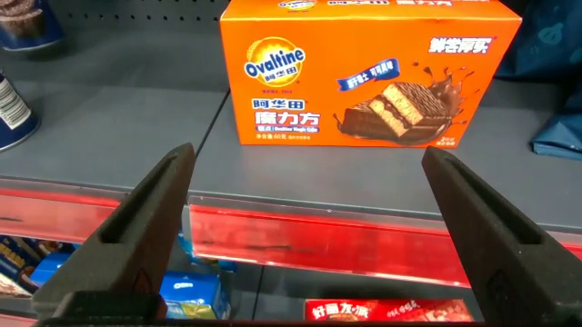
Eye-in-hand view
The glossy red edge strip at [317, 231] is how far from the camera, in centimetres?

About 22.5 cm

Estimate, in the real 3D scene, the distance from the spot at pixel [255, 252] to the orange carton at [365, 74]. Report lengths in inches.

About 6.4 in

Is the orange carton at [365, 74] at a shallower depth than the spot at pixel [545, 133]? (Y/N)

Y

